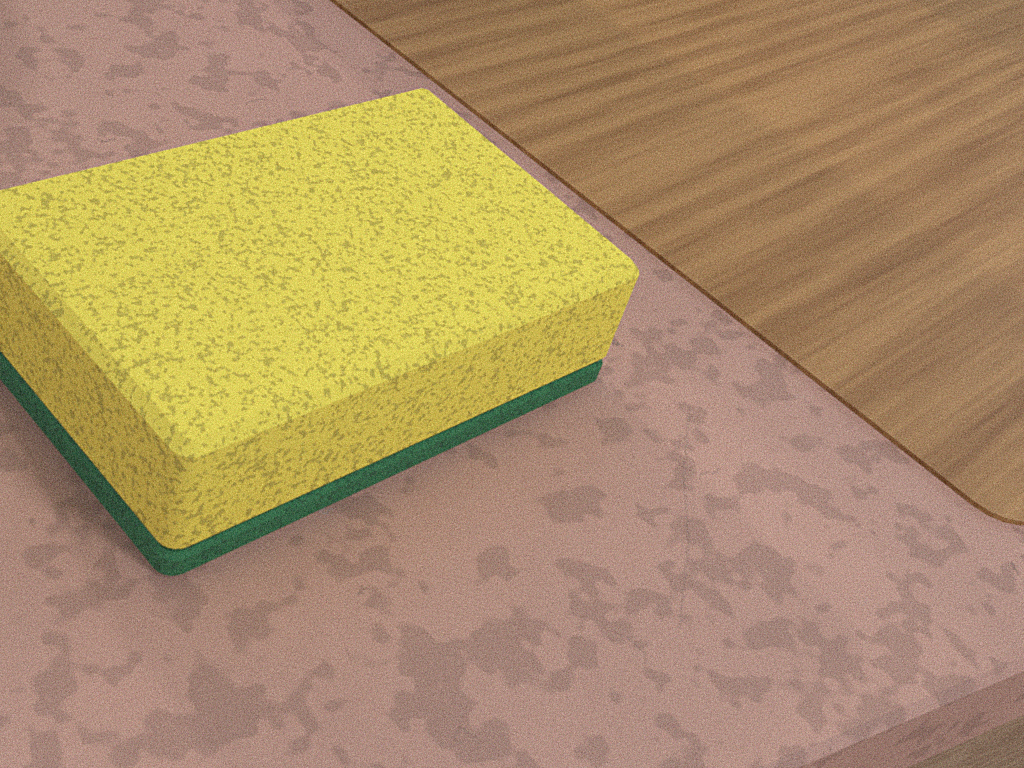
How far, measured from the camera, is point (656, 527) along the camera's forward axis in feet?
0.89

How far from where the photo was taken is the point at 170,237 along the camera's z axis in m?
0.25

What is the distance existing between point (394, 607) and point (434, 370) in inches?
1.65

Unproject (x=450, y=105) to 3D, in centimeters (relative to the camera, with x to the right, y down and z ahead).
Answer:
(-1.6, -7.3, 36.8)

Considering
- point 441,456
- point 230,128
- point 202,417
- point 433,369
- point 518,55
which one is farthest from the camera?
point 518,55

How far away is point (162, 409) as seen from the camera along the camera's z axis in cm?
21.7

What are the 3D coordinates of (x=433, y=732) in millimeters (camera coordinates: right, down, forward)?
(-13, 56, 225)

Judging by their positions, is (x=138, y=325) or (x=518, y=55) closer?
(x=138, y=325)

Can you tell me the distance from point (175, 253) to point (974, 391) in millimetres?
191

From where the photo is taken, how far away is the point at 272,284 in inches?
9.70

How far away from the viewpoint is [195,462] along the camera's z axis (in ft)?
0.71

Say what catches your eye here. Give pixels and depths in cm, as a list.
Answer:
- sponge (292,315): 24.2 cm

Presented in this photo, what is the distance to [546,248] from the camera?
0.28 metres

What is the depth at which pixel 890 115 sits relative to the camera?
0.43 metres

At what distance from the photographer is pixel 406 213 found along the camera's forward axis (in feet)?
0.89

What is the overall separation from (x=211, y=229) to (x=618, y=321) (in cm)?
8.5

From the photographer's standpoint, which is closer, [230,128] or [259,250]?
[259,250]

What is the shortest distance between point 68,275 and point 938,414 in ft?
0.64
